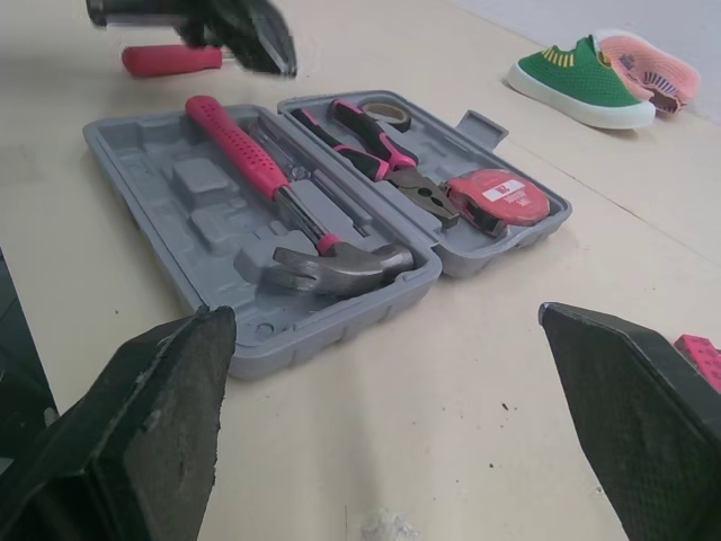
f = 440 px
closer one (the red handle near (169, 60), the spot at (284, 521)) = the spot at (284, 521)
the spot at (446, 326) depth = 219 mm
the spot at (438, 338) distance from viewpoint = 212 mm
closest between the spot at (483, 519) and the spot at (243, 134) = the spot at (483, 519)
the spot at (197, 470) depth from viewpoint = 72 mm
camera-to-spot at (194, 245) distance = 210 mm
